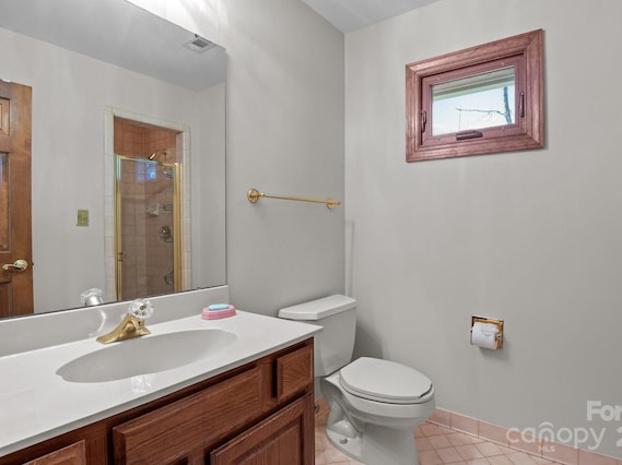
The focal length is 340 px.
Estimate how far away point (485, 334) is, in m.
1.749
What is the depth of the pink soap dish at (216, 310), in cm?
131.4
